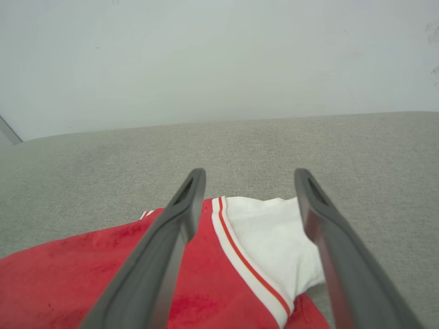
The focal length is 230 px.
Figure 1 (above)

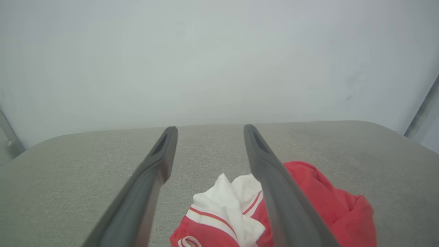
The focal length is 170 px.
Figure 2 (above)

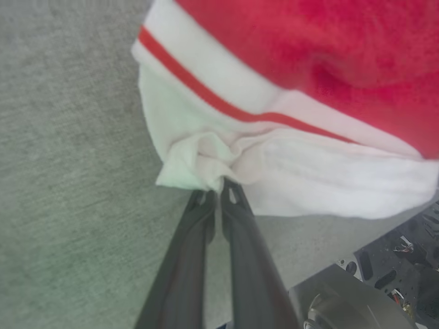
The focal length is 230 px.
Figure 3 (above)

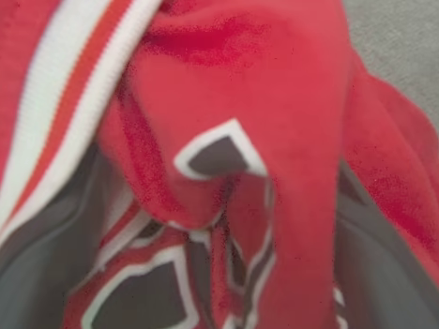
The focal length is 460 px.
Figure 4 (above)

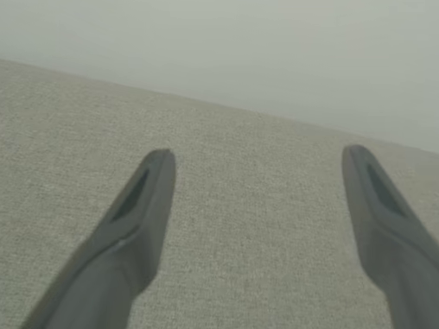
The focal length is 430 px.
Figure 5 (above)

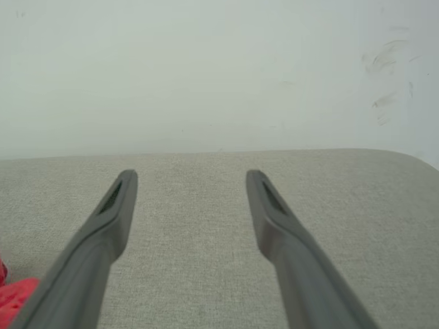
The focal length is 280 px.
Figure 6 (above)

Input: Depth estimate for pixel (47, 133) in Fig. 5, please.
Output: About 35.4 centimeters
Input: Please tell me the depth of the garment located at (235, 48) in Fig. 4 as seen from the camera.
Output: About 8.7 centimeters
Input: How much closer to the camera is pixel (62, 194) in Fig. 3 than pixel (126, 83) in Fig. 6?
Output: 49.9 centimeters
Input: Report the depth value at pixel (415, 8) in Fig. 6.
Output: About 53.2 centimeters
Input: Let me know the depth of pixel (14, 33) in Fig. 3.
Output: About 6.8 centimeters
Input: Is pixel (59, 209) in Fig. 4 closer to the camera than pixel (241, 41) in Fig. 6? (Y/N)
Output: Y
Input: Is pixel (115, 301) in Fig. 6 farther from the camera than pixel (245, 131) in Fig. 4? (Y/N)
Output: Y
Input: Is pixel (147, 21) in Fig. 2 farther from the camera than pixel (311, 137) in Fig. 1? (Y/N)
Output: Y
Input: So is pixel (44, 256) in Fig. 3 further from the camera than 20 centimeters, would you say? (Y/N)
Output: N
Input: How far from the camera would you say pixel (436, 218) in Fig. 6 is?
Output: About 33.6 centimeters
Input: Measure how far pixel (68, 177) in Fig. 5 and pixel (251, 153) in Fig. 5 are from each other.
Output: About 15.6 centimeters
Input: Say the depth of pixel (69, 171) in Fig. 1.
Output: About 41.9 centimeters
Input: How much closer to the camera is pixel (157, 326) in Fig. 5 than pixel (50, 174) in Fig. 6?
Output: 18.1 centimeters
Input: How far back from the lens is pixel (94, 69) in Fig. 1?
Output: About 66.2 centimeters
